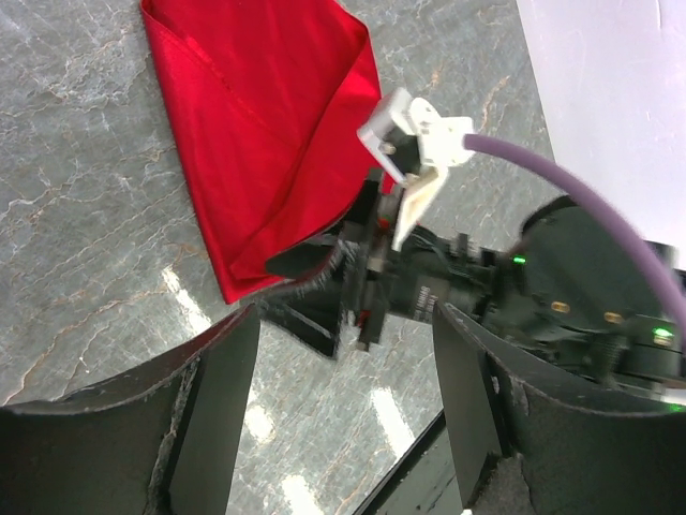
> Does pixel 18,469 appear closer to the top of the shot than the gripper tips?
No
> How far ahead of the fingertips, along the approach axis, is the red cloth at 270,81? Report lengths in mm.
Around 276 millimetres
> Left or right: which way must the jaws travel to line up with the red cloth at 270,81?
Left
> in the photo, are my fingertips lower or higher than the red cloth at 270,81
Lower
